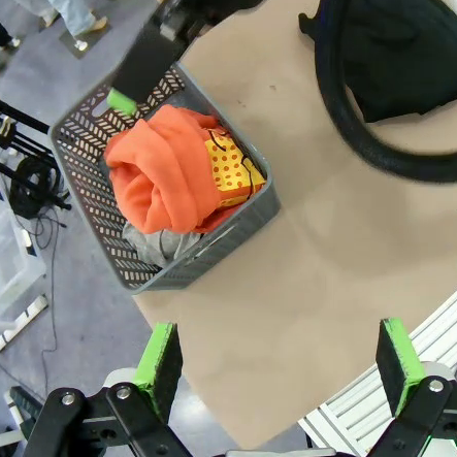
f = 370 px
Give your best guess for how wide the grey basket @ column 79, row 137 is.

Roughly 22.3 cm

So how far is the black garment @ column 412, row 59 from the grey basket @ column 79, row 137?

Roughly 52.1 cm

